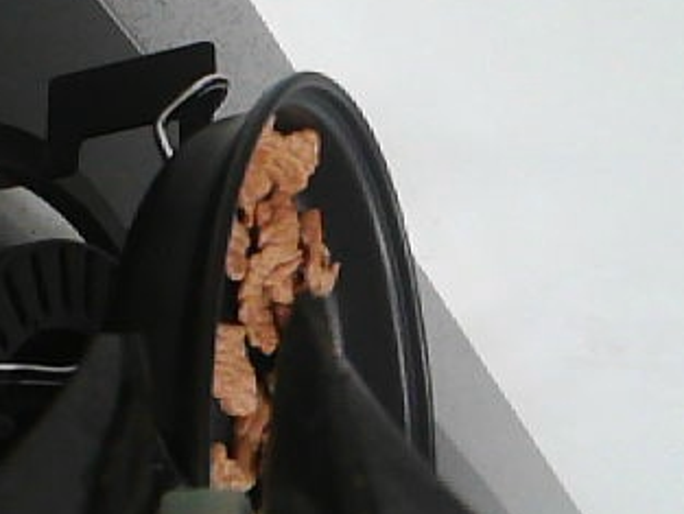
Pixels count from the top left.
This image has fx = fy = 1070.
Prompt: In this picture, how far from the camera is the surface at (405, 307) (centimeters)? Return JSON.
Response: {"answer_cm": 33.1}

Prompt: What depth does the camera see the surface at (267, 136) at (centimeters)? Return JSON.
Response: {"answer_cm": 26.2}

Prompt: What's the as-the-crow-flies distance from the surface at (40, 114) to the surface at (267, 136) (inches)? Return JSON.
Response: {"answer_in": 3.6}

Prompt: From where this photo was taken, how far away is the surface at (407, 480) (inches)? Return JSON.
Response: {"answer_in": 3.5}

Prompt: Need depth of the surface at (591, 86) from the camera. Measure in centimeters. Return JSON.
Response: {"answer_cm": 53.9}

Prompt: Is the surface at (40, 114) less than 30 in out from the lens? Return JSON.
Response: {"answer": true}

